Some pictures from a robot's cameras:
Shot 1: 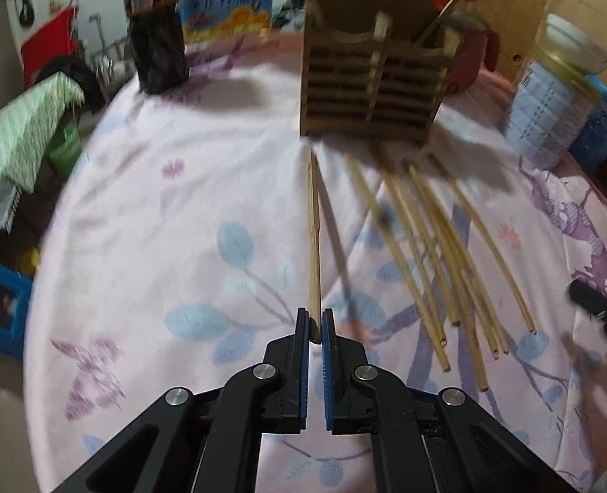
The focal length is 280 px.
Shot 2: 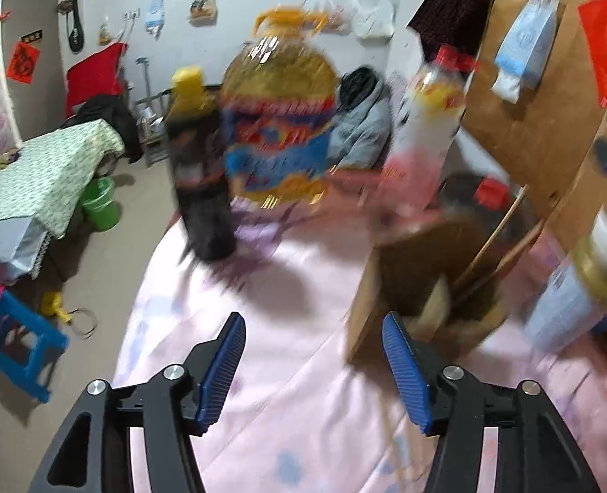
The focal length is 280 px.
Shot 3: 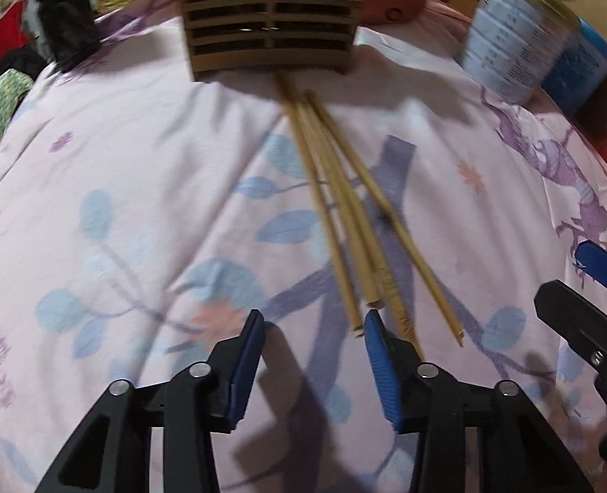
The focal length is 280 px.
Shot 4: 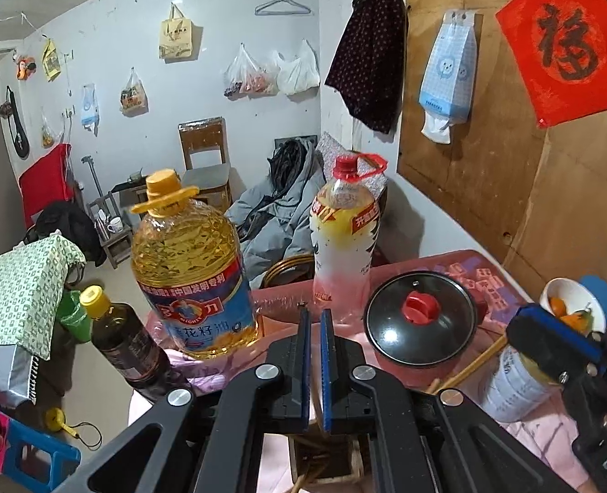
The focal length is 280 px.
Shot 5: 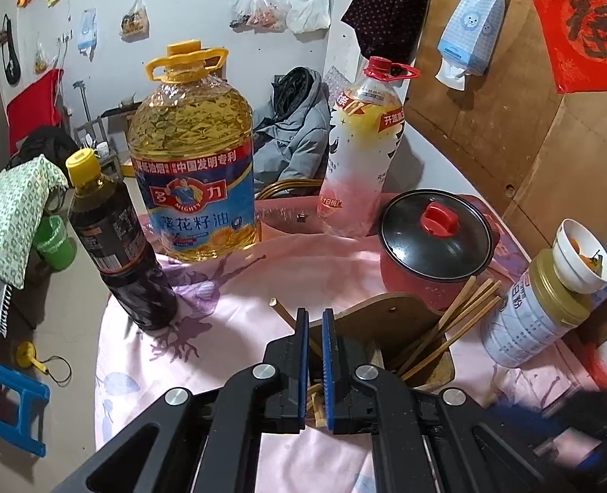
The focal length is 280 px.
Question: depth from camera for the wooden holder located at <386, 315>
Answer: 22.2 cm

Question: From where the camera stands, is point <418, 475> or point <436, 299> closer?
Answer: point <418, 475>

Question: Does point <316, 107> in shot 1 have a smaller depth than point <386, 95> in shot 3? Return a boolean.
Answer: false

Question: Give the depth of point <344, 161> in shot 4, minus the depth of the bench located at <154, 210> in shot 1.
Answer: 14.1 cm

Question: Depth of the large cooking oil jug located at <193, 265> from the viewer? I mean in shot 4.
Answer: 33.6 cm

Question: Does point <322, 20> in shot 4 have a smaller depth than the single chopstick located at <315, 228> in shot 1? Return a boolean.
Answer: false

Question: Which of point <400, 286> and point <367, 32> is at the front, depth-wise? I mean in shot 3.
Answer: point <400, 286>

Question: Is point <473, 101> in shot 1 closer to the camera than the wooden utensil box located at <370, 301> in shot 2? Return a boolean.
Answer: false

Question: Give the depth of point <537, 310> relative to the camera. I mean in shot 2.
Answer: 33.0 cm

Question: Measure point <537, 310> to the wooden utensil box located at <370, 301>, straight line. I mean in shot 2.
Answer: 34.0 cm

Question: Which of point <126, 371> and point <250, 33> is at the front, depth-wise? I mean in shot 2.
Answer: point <126, 371>

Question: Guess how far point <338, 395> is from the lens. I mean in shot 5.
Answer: 7.3 cm

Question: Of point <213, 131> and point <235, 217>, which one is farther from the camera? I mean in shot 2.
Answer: point <235, 217>

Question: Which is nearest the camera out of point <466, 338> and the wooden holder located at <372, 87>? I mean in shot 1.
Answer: point <466, 338>

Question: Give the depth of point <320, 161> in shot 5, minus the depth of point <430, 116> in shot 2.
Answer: 56.3 cm

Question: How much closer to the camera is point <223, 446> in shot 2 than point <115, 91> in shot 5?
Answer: 143.1 cm

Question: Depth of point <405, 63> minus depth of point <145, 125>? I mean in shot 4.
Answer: -102.0 cm

